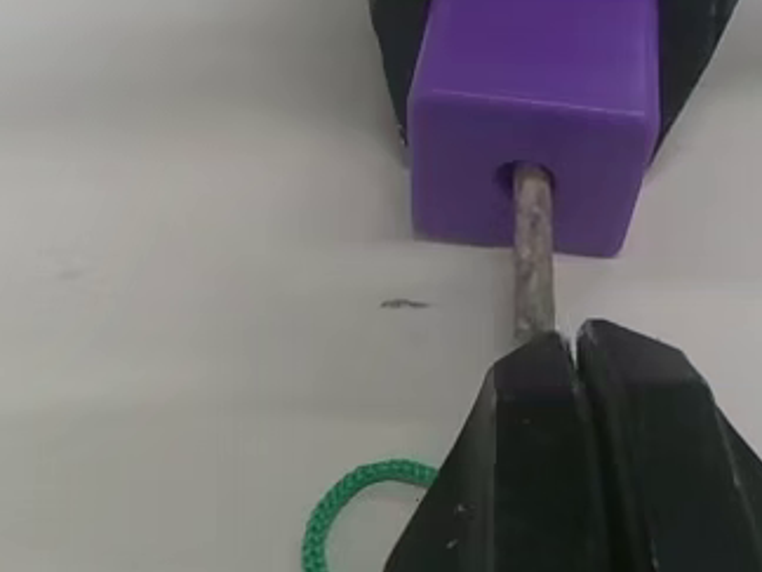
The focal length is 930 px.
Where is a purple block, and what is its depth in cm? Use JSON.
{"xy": [537, 74], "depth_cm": 11.2}
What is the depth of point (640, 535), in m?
0.062
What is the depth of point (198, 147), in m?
0.137
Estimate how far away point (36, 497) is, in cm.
10.8
